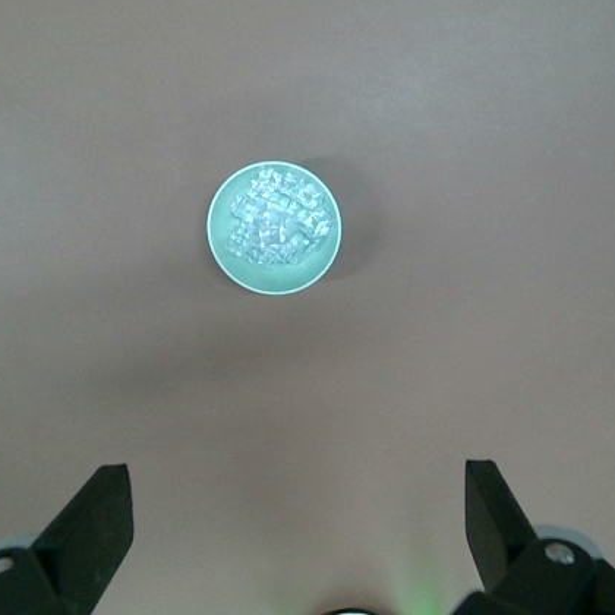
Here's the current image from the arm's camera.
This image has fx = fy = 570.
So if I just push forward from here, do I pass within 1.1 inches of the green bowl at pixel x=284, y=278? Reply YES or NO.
NO.
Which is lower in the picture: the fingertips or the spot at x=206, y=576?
The spot at x=206, y=576.
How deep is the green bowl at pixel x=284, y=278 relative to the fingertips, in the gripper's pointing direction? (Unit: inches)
17.2
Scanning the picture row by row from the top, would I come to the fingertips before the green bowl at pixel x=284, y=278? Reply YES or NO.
NO.
